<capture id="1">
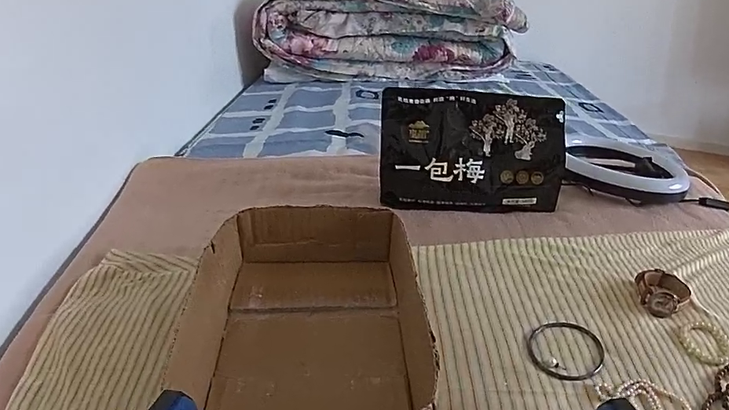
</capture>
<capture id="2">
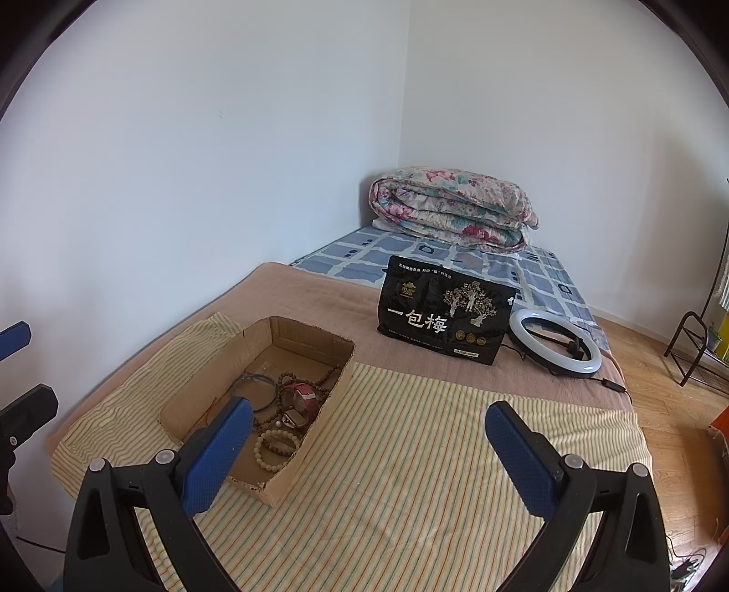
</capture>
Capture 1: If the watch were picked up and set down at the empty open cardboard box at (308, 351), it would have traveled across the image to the left.
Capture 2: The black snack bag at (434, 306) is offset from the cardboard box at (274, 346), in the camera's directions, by 28 cm right, 7 cm up and 2 cm forward.
